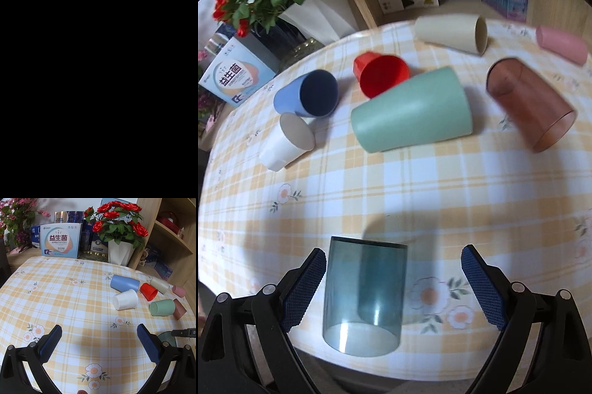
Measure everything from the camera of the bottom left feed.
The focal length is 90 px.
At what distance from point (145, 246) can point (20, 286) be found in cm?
63.4

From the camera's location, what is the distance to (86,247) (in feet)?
2.152

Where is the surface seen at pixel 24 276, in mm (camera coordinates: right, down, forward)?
(-345, -93, 332)

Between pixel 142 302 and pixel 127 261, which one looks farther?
pixel 127 261

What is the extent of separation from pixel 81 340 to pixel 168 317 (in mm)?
385

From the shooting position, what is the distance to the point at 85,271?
431 millimetres

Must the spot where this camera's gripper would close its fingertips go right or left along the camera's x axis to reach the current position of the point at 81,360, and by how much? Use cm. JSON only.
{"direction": "left", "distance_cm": 4.0}

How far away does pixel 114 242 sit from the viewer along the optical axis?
42.8cm

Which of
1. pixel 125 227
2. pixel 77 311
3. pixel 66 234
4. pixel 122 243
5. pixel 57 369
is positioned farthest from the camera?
pixel 66 234

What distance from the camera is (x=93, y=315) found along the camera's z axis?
0.904ft

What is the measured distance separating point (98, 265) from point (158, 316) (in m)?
0.388

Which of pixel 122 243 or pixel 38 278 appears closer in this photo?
pixel 38 278

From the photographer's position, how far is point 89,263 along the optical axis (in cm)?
49.7

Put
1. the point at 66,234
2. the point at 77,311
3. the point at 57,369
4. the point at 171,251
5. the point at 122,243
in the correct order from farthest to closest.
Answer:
the point at 171,251
the point at 66,234
the point at 122,243
the point at 77,311
the point at 57,369

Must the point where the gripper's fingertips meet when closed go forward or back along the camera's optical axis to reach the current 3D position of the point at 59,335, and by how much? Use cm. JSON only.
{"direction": "back", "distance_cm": 3.3}

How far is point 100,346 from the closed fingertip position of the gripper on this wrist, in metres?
0.124

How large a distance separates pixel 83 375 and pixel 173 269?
35.85 inches

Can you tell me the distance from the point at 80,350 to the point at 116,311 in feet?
0.562

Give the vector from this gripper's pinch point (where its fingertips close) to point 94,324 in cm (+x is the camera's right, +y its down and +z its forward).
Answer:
(-1.1, 4.2, 12.6)

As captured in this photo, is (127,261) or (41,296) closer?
(41,296)

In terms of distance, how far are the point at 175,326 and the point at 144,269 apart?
54.0cm

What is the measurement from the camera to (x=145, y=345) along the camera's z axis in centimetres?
8.2

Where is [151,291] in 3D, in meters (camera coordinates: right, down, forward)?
(0.223, -0.020, 0.338)

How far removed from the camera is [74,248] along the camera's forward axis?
53.1cm

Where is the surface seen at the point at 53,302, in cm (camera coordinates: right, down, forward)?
(-14.3, 2.2, 27.6)

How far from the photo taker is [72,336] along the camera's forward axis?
0.217 m

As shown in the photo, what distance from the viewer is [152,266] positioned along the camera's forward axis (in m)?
0.778
